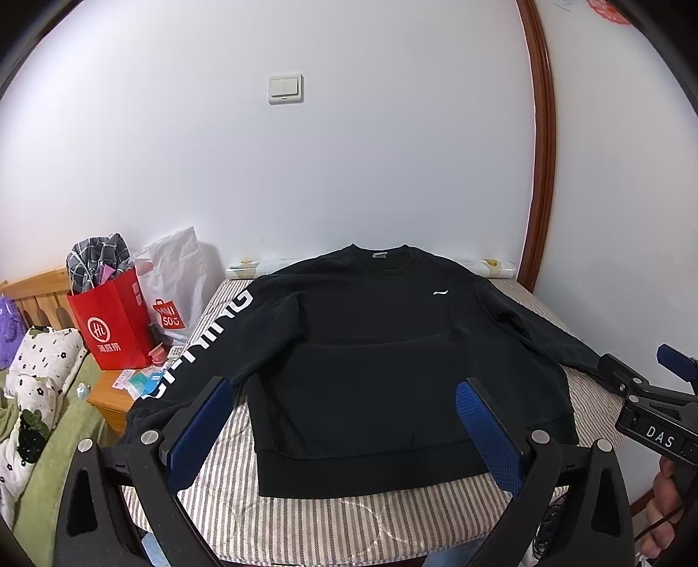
Distance from camera: which is greater, point x=393, y=245 or point x=564, y=419? Answer in a sentence.
It's point x=393, y=245.
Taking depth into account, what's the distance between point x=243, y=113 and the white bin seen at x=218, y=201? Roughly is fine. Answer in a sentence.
I can't tell, because I don't see any white bin.
Can the camera see the black sweatshirt right now? Write 1 for yes and 0 for no.
1
Point to the striped counter.
x=227, y=489
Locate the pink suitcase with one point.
I can't find the pink suitcase in this picture.
